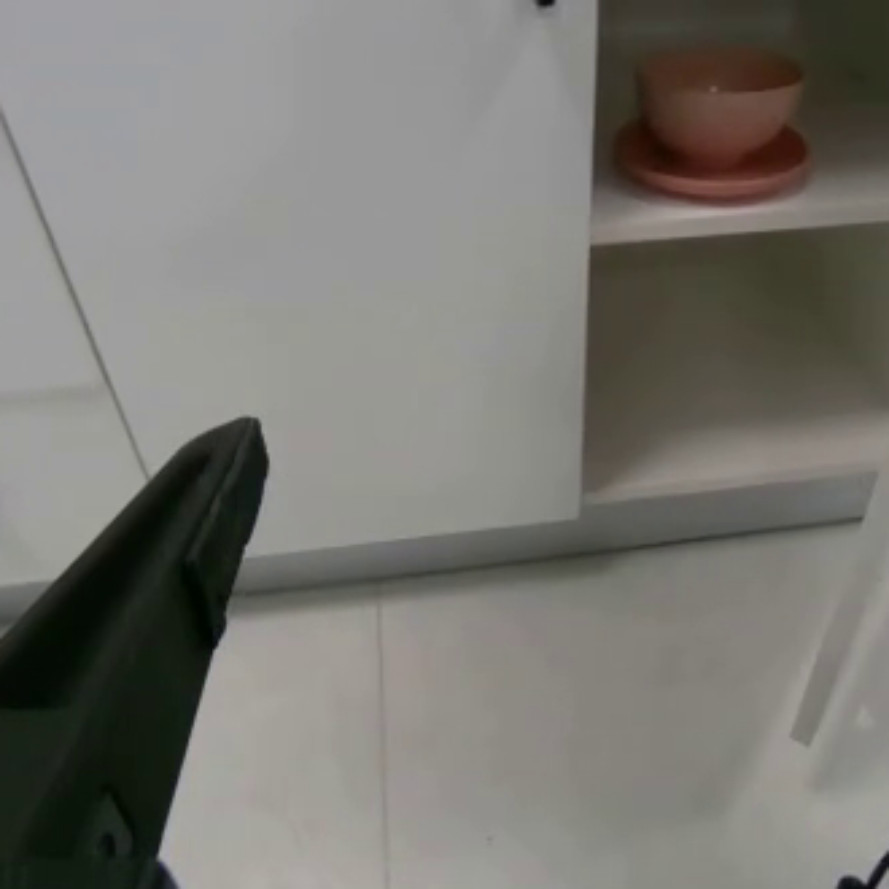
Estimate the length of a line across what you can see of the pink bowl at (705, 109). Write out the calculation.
Physical size ≈ 12.3 cm
Opposite edges: (642, 109), (793, 109)
Apparent size = 793 - 642 = 151 px
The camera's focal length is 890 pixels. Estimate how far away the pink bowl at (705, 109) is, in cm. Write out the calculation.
Depth = focal length * physical size / apparent size = 890 * 12.3 / 151 = 72.5 cm
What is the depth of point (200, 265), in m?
0.637
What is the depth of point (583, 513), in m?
0.921
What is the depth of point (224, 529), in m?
0.110
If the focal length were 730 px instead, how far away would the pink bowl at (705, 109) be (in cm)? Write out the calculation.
Depth = focal length * physical size / apparent size = 730 * 12.3 / 151 = 59.5 cm
